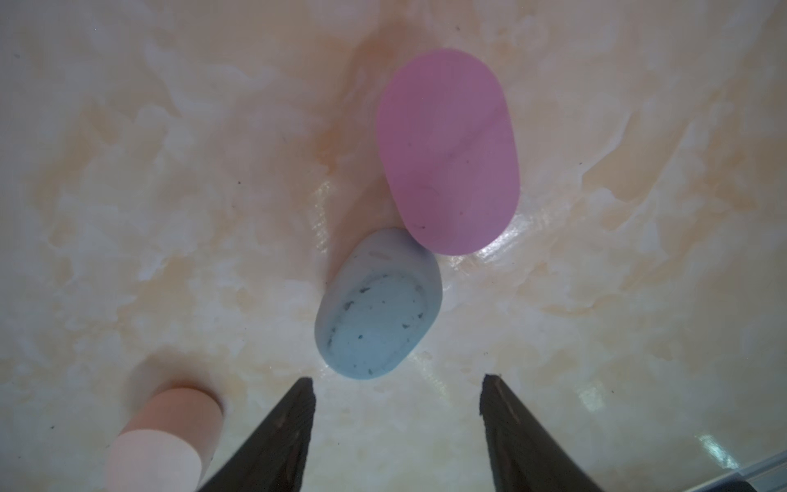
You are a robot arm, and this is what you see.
<question>Along the horizontal axis, is the end effector left of the purple case at (446,153)?</question>
<answer>yes</answer>
<question>Determine whether the gripper, moving straight ahead, would miss the light blue charging case at (379,305) by more than 5 cm. Is it so?</question>
<answer>no</answer>
<question>If someone slid the light blue charging case at (379,305) over to the purple case at (446,153), would it travel up or down in the frame?</question>
<answer>up</answer>
